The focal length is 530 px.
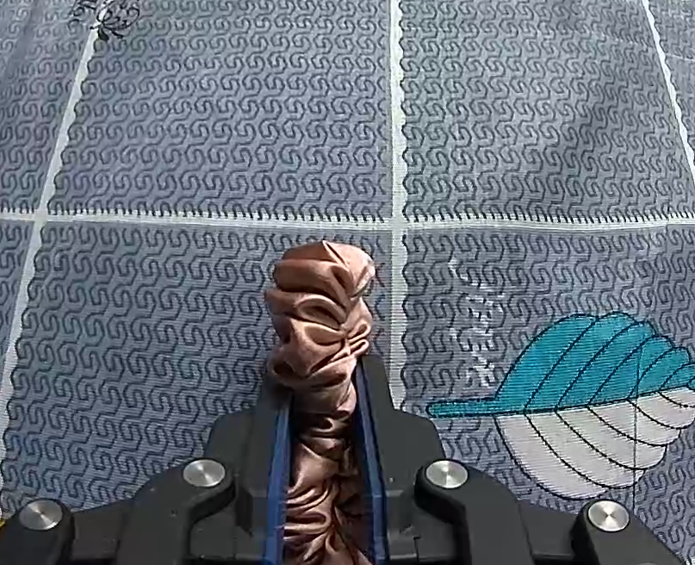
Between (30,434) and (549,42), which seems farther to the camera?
(549,42)

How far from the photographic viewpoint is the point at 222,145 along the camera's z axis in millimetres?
147

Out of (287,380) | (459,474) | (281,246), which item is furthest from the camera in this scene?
(281,246)

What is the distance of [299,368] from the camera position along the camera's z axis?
0.10m

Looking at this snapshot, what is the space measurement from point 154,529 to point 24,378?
8.3cm

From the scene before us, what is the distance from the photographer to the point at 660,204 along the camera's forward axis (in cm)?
14.6

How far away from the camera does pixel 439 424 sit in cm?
12.8

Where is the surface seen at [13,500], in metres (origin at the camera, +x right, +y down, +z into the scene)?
(-0.088, 0.061, 0.113)

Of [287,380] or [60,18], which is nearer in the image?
[287,380]

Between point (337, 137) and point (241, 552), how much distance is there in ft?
0.37

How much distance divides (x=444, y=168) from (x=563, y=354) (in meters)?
0.06

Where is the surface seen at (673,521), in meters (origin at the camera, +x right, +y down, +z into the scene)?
(0.091, 0.069, 0.116)

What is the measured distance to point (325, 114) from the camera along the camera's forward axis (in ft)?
0.49

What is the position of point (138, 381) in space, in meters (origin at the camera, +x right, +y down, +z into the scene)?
(-0.053, 0.026, 0.126)

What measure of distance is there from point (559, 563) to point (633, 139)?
0.14m

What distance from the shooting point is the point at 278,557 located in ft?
0.24

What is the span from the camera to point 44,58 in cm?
15.3

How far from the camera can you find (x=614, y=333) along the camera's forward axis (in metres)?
0.13

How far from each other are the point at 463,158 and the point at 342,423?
8.4 centimetres

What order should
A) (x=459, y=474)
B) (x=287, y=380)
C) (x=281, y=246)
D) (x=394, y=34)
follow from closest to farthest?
1. (x=459, y=474)
2. (x=287, y=380)
3. (x=281, y=246)
4. (x=394, y=34)

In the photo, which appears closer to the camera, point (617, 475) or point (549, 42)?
point (617, 475)

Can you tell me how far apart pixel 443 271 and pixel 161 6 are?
0.13 m

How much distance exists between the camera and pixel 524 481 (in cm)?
12.2
